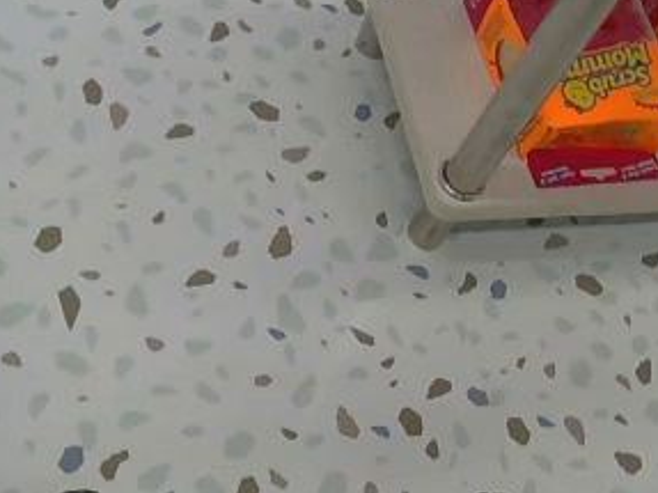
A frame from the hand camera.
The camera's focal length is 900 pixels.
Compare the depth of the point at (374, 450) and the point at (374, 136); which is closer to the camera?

point at (374, 450)

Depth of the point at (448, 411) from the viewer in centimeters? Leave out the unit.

54

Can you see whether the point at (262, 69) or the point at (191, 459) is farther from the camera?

point at (262, 69)

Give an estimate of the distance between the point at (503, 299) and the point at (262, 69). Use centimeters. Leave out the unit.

23

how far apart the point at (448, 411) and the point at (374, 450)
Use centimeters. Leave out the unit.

6

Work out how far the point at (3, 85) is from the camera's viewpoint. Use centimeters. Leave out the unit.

58

